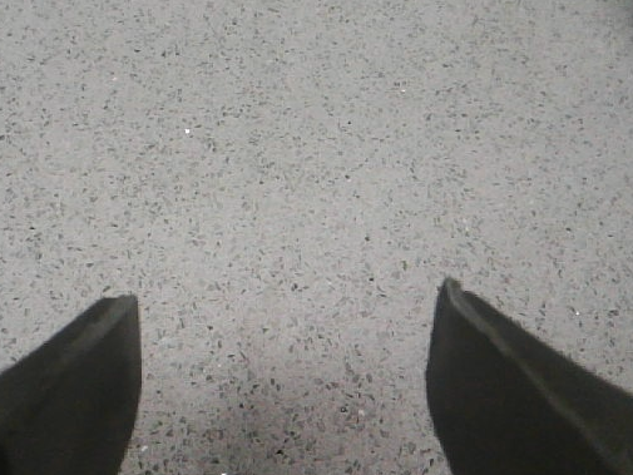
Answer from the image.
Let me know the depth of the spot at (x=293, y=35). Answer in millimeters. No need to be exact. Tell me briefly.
Estimated at 327 mm.
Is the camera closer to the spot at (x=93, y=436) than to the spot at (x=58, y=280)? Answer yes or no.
yes
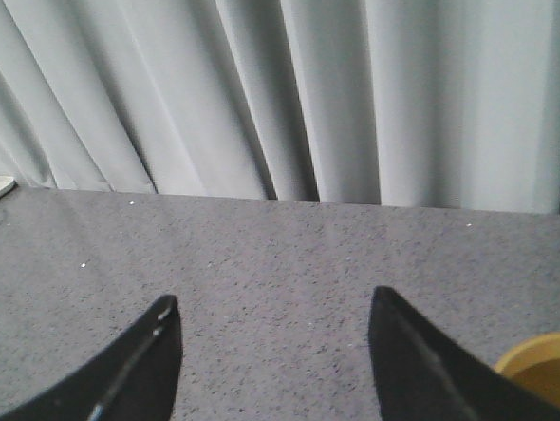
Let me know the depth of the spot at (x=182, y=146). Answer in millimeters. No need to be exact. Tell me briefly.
Estimated at 646 mm.
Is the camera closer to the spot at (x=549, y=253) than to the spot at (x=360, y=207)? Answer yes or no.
yes
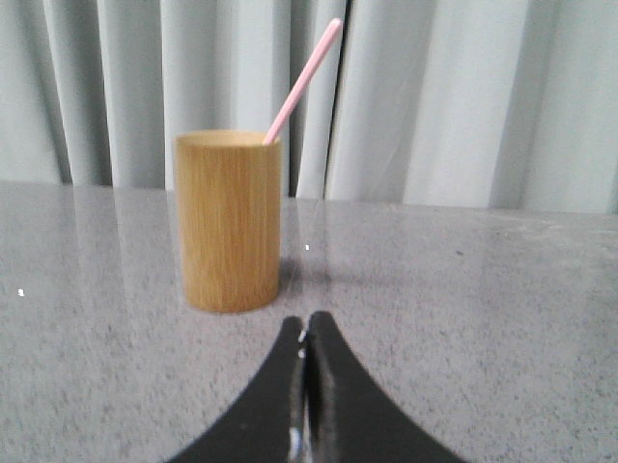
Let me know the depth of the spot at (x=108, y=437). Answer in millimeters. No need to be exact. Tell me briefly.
Estimated at 245 mm.
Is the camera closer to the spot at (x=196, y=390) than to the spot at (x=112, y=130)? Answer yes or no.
yes
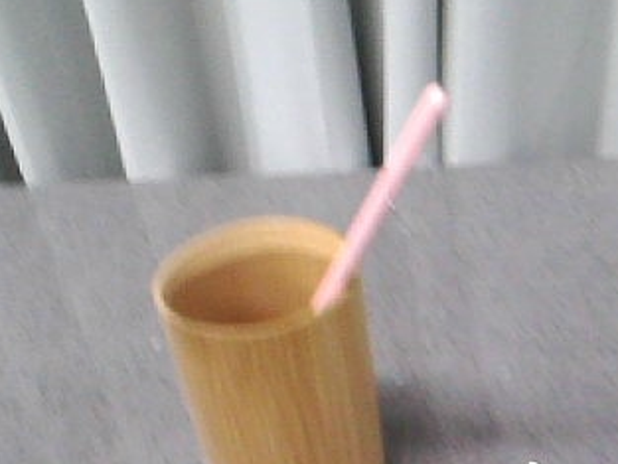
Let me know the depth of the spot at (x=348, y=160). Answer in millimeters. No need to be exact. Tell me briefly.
Estimated at 730 mm.
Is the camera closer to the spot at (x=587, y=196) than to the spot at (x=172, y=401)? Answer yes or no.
no
